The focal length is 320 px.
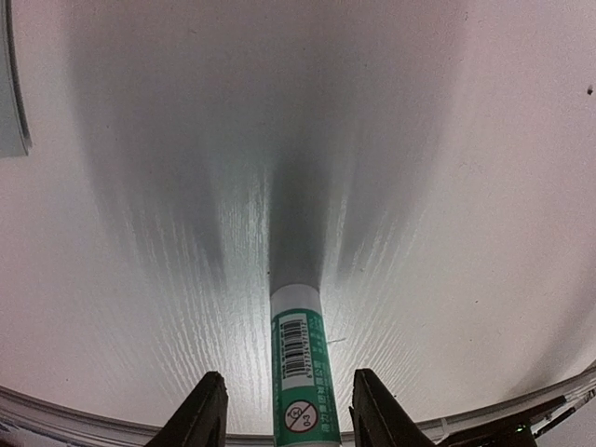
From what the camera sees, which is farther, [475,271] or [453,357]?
[453,357]

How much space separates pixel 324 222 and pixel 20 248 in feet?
0.41

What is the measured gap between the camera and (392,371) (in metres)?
0.17

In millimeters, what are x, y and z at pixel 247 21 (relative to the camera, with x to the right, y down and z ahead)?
(-11, -50, 67)

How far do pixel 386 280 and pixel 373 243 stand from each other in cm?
2.1

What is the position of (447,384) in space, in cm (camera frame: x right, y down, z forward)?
(11.3, 11.6, 19.4)

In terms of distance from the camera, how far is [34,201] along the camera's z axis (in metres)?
0.09

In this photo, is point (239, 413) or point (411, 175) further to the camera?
point (239, 413)

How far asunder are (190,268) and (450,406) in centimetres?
25.8

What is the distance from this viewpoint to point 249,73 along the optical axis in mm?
75

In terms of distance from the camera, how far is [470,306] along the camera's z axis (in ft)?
0.46

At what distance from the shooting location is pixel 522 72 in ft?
0.24

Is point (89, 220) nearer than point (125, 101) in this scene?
No

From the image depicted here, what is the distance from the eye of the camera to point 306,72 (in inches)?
2.99

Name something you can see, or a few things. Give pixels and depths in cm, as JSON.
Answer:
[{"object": "glue stick", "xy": [300, 345], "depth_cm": 9.6}]

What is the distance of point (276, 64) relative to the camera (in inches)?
2.93

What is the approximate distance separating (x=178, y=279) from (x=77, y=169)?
0.179ft

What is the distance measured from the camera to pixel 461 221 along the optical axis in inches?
4.21
